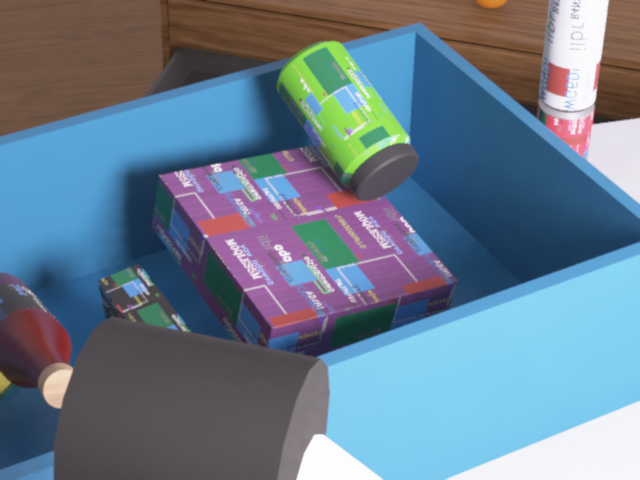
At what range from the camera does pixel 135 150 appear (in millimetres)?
1536

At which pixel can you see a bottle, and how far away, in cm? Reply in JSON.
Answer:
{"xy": [32, 342], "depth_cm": 129.9}

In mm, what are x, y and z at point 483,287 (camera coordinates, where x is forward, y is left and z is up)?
(1581, -153, -45)

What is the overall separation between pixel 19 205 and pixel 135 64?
1896mm

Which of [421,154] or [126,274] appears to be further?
[421,154]

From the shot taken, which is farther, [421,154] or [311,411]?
[421,154]

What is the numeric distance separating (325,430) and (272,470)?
97mm

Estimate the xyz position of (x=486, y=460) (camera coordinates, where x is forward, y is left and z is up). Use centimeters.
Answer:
(139.6, -13.8, -18.3)

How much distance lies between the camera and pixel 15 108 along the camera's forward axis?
3.231 meters

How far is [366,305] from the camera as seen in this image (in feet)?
4.557

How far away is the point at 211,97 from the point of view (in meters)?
1.547

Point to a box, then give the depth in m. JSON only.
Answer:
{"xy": [297, 253], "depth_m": 1.424}

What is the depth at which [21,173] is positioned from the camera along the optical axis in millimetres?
1486

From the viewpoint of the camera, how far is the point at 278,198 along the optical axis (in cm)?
147.8

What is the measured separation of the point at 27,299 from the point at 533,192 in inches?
18.33

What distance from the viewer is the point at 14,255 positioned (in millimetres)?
1531

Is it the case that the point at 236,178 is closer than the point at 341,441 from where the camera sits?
No

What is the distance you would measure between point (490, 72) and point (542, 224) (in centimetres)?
106.0

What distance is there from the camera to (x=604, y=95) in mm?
2524
